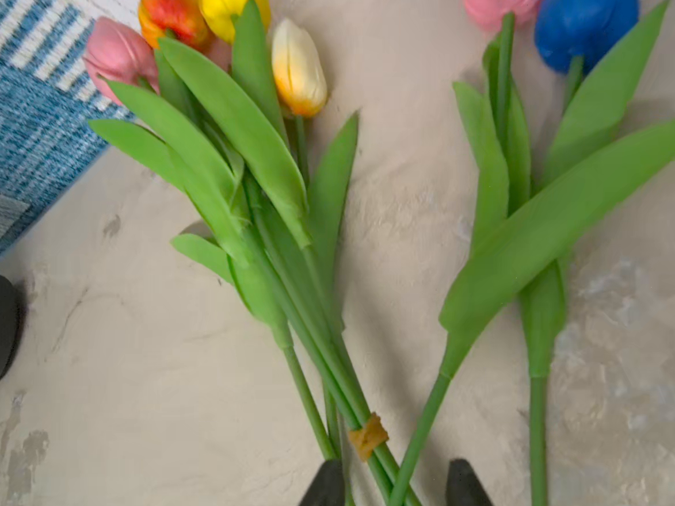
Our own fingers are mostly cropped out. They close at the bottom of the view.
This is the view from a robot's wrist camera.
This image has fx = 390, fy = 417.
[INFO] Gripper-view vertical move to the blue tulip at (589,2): up
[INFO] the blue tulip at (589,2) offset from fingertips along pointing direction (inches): 3.4
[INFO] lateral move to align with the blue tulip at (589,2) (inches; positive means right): 2.6
